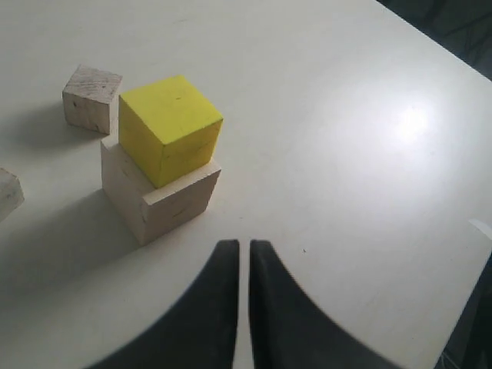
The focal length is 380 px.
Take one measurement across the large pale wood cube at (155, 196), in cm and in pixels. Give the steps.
Real span ≈ 10.7 cm
Edges: (102, 187), (207, 205)
Span in pixels = √((207 − 102)² + (205 − 187)²) = 107 px
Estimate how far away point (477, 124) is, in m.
0.67
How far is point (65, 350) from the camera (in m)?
0.30
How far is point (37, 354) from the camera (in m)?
0.30
